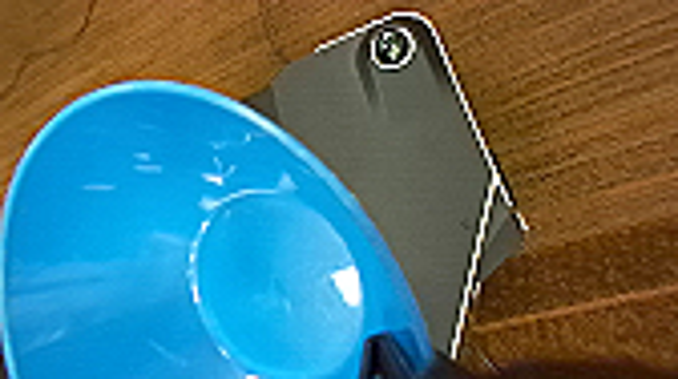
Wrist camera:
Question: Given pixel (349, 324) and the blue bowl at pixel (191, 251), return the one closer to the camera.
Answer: pixel (349, 324)

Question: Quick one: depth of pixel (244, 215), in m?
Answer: approx. 0.171 metres

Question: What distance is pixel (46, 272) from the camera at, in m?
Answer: approx. 0.148 metres

